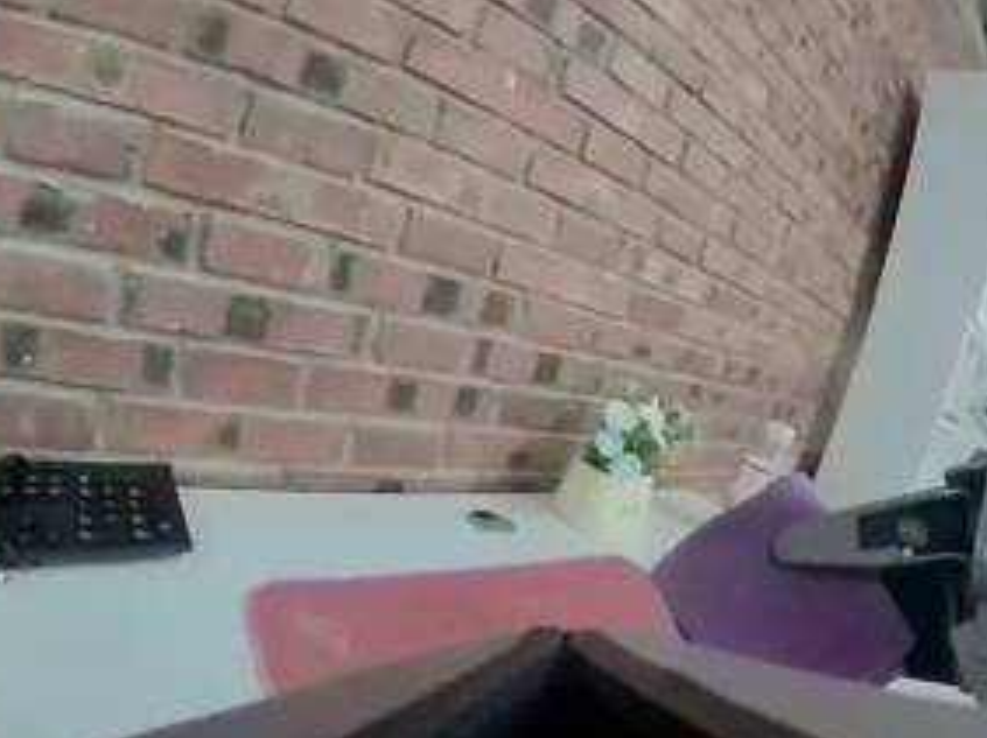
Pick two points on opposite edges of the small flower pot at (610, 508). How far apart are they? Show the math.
Real size: about 12.2 cm
Edges: (559, 491), (650, 515)
Size in pixels = sqrt((650 - 559)^2 + (515 - 491)^2) = 94 px
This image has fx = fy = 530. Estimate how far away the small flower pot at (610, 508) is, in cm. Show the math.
Distance = focal length * real size / size in pixels = 530 * 12.2 / 94 = 68.8 cm
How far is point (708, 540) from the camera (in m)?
0.312
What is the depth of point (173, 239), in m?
0.384
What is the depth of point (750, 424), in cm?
111.6
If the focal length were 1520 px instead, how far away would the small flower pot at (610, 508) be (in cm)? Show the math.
Distance = focal length * real size / size in pixels = 1520 * 12.2 / 94 = 197.3 cm
